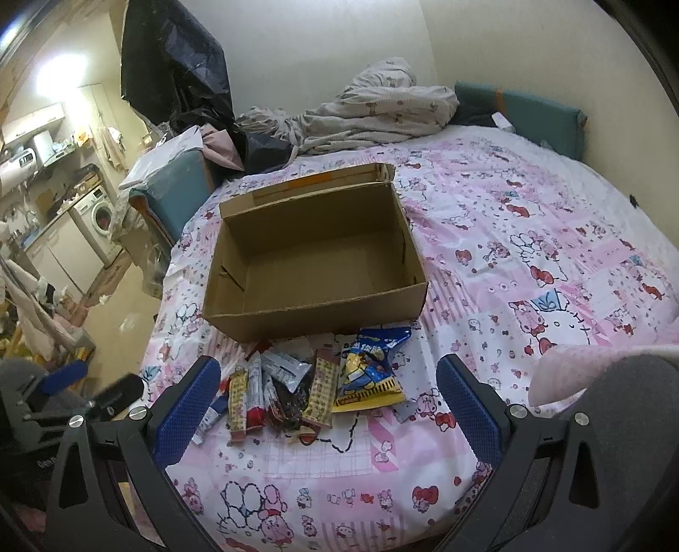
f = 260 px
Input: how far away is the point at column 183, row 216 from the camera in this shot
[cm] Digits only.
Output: 71.1
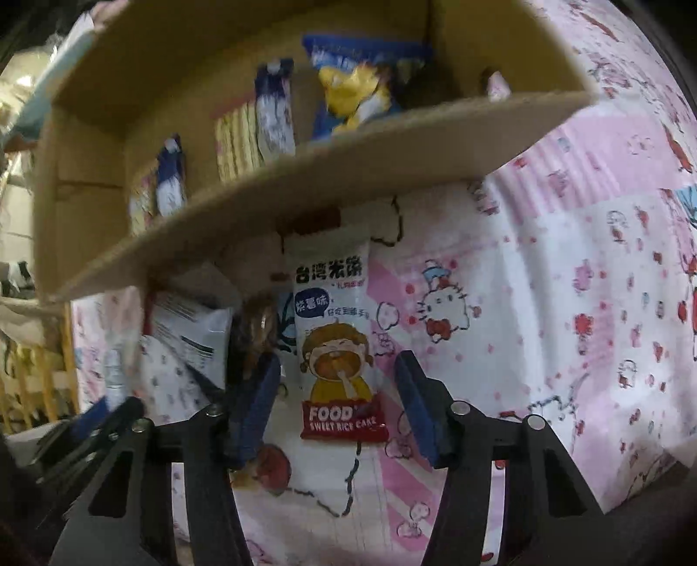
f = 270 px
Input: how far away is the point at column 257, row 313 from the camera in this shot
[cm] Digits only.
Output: 14.6
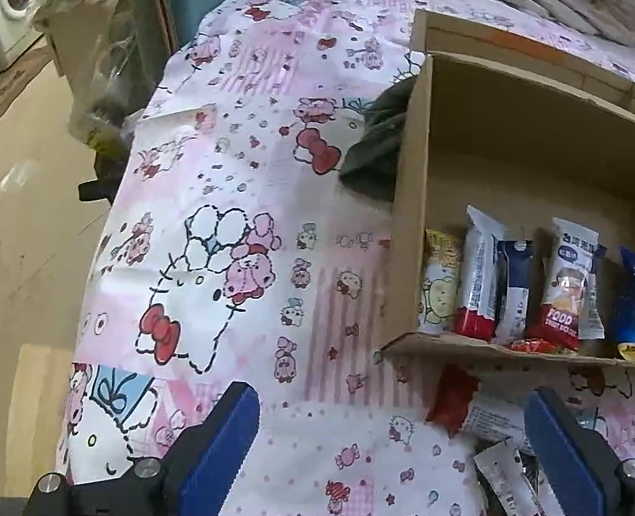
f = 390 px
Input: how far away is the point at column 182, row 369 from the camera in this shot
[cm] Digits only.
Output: 24.0
